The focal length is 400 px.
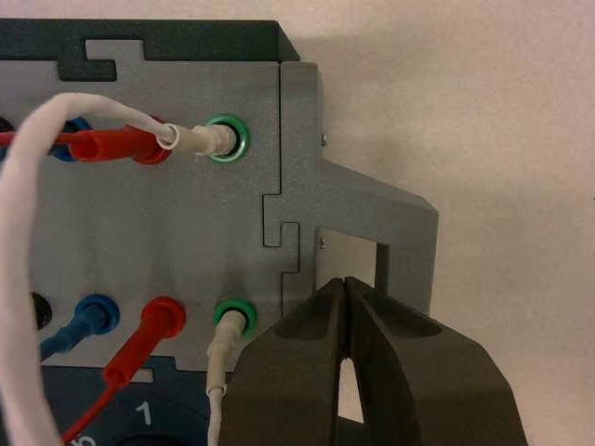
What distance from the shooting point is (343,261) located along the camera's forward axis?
0.646ft

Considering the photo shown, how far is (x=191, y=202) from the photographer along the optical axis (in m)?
0.120

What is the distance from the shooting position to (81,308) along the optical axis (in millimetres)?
127

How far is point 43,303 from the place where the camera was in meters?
0.133

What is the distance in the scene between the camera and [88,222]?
0.408ft

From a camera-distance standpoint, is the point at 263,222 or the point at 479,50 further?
the point at 479,50

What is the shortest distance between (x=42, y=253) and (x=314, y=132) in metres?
0.094

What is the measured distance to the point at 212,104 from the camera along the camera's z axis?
4.36 inches

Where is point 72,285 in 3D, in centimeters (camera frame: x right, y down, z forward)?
(-7.2, 2.0, 13.1)

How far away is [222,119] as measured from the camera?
0.110m

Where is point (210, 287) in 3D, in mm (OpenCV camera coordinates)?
(-27, 21, 127)

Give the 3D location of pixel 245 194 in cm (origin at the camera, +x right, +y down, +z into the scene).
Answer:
(-1.5, -0.8, 11.7)

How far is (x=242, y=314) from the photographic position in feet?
0.413

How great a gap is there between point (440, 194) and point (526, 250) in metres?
0.055

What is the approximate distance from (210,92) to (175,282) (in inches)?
2.35

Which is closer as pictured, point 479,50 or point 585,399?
point 479,50

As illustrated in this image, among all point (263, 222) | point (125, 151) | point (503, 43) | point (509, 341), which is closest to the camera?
point (125, 151)

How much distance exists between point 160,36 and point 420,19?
12.1 cm

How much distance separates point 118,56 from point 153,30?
0.012m

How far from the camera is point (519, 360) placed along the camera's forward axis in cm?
21.2

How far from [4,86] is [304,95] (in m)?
0.084

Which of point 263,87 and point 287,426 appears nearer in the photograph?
point 287,426

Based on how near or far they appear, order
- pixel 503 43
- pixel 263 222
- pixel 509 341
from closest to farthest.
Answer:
pixel 263 222, pixel 503 43, pixel 509 341
